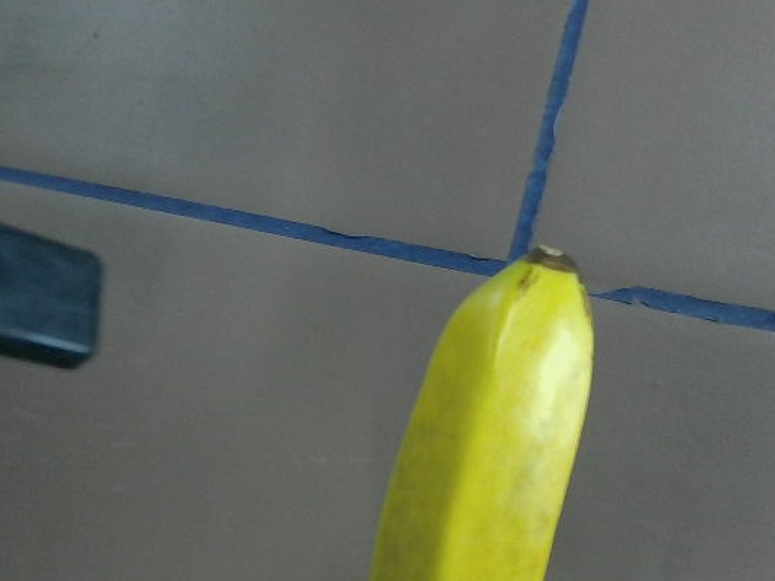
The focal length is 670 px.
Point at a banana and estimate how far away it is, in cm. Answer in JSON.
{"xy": [484, 462], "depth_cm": 12.0}
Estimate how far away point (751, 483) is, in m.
0.303
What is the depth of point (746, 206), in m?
0.331
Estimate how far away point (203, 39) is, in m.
0.441
